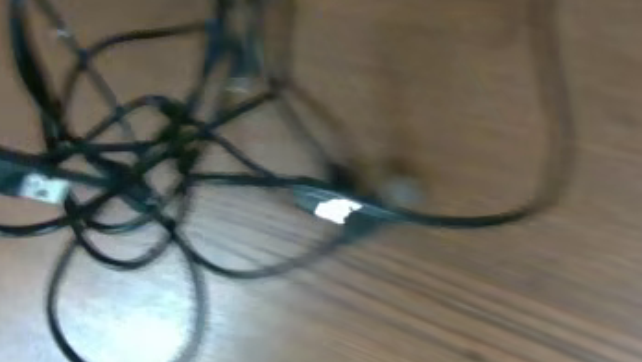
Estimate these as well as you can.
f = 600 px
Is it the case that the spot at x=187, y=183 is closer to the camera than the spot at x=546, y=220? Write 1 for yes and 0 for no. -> 0
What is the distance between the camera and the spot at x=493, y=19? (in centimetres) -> Approx. 24.5 cm
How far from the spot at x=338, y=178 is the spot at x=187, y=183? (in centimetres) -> Approx. 9.6 cm
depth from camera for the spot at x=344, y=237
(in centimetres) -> Approx. 29.1 cm
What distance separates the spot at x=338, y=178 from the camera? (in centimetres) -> Approx. 28.9 cm
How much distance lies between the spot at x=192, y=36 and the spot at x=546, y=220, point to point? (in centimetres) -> Approx. 20.0 cm
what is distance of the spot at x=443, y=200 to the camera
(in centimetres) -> Approx. 26.4 cm
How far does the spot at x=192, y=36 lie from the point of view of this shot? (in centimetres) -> Approx. 32.2 cm
